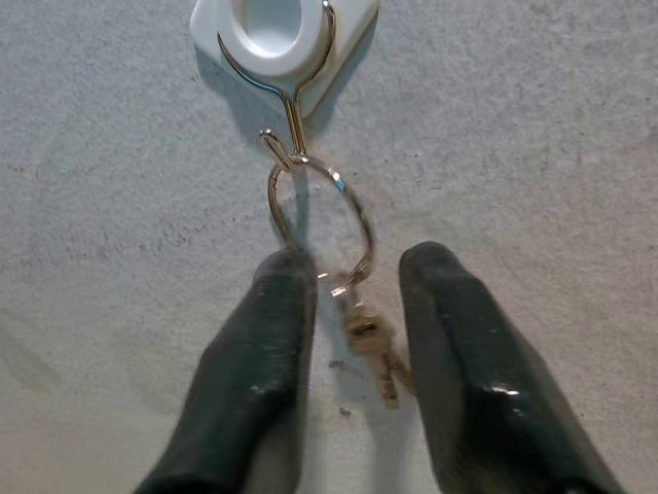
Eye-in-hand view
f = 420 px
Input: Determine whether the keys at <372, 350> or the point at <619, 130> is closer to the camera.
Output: point at <619, 130>
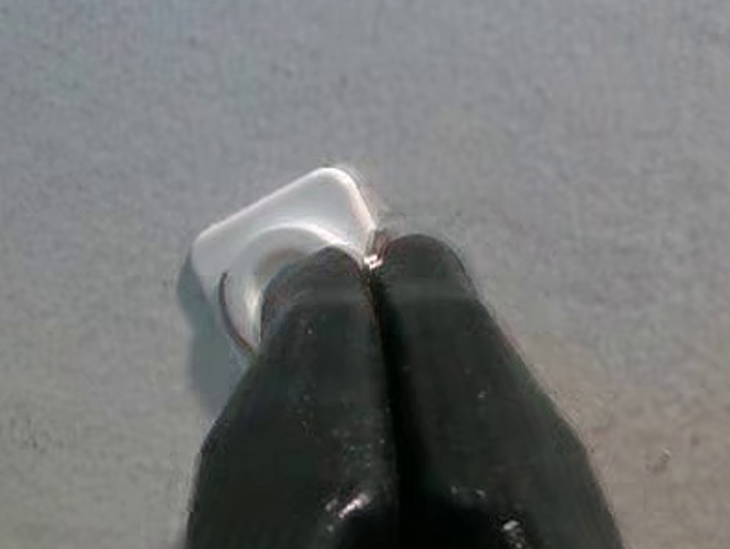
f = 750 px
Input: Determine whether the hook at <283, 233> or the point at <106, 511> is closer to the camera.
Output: hook at <283, 233>
